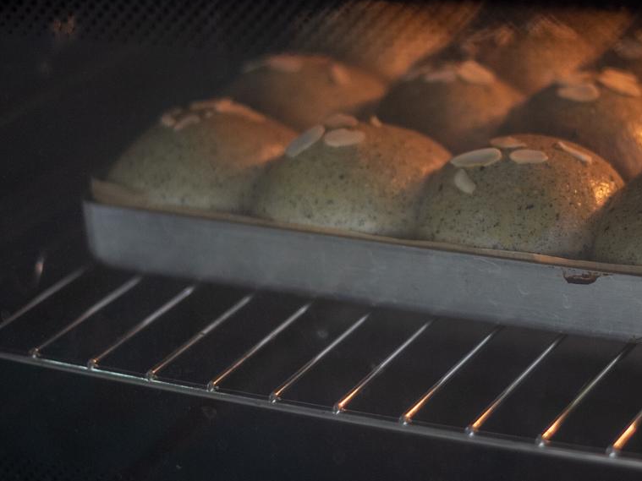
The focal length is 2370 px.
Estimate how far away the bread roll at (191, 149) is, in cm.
92.9
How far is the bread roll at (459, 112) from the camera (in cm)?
94.6
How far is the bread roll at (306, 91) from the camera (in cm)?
97.0
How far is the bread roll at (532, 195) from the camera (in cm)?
87.5
